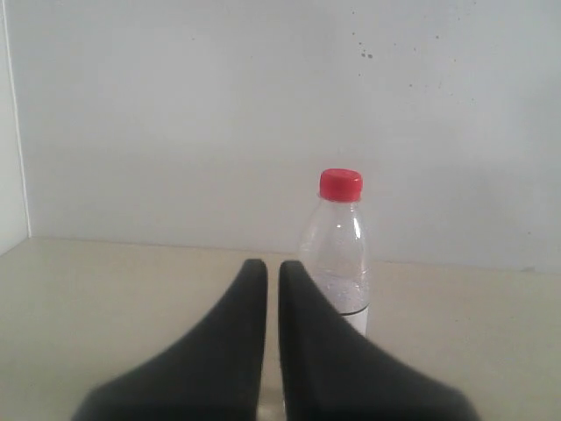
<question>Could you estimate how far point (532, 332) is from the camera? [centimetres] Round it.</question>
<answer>~54 cm</answer>
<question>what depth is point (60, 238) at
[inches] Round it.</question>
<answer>~29 in</answer>
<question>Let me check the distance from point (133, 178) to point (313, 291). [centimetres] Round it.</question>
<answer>~63 cm</answer>
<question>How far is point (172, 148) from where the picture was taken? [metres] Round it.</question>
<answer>~0.66 m</answer>
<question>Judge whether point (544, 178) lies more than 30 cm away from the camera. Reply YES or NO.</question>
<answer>YES</answer>
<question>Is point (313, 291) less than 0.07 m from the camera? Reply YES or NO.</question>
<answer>NO</answer>
